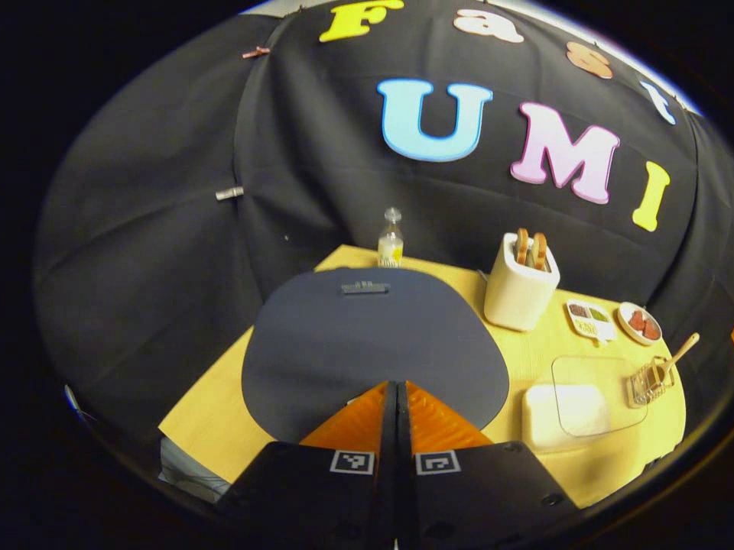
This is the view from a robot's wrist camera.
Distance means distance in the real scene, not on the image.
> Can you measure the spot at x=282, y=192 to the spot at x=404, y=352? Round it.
Roughly 79 cm in a straight line.
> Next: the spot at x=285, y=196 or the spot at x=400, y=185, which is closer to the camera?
Closer: the spot at x=400, y=185
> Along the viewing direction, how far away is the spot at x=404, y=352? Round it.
Approximately 18 cm.
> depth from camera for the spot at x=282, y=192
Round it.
Estimated at 78 cm.
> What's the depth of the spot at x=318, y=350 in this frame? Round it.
18 cm.
